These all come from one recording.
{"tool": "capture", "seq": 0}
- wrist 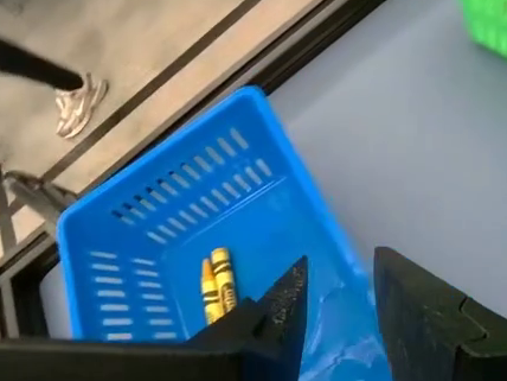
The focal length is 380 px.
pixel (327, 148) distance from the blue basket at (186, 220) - 8.6 centimeters
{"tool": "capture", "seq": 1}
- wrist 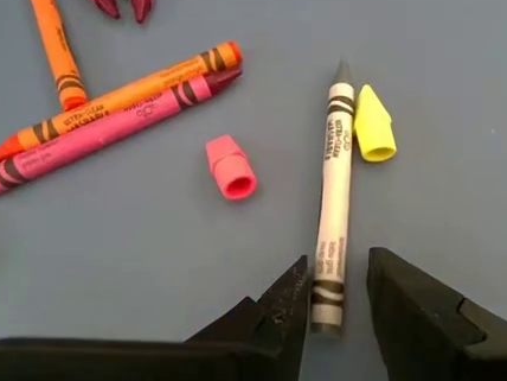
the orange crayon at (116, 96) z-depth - 12.4 centimeters
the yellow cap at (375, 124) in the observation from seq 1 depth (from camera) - 10.7 centimeters
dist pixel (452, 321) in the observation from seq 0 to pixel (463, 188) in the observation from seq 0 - 12.8 centimeters
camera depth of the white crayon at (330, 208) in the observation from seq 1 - 9.9 centimeters
